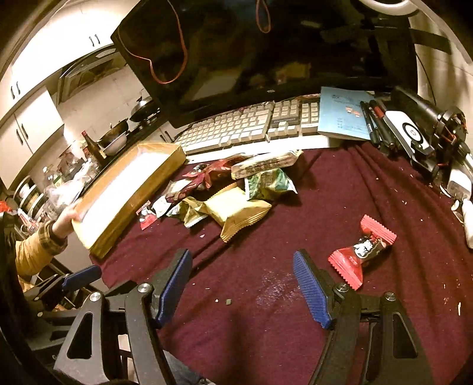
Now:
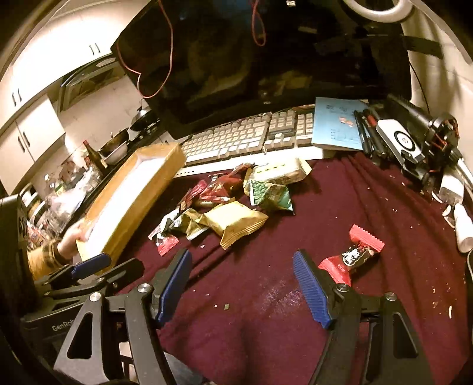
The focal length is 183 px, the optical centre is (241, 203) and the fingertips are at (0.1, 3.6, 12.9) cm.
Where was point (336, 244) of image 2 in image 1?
[347, 235]
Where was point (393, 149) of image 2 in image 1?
[401, 141]
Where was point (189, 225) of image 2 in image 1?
[188, 212]
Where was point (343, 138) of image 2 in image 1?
[350, 127]
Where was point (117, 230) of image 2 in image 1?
[115, 219]
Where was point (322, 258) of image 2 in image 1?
[332, 250]
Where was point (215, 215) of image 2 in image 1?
[216, 204]
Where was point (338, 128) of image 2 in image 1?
[344, 117]
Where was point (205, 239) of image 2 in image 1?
[205, 228]
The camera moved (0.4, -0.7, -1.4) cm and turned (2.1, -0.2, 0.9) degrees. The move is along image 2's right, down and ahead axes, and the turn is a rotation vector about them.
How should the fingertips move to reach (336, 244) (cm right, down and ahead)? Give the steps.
Match in image 1: (347, 235)
Lens distortion: too large to triangulate
Estimated depth ≈ 16.5 cm
Right of the camera ≈ 9.8 cm
Down from the camera ≈ 4.1 cm
From the fingertips = (right, down, depth) − fingertips = (9.8, 4.1, 16.5) − (0.1, 3.6, 12.9) = (9.7, 0.5, 3.6) cm
Would the fingertips close on that exact spot? no
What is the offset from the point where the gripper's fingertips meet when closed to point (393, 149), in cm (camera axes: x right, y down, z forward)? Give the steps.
Match in image 1: (401, 141)
Lens distortion: too large to triangulate
Estimated depth ≈ 18.0 cm
Right of the camera ≈ 21.2 cm
Down from the camera ≈ -7.5 cm
From the fingertips = (right, down, depth) − fingertips = (21.2, -7.5, 18.0) − (0.1, 3.6, 12.9) = (21.1, -11.1, 5.1) cm
Would the fingertips close on that exact spot? no
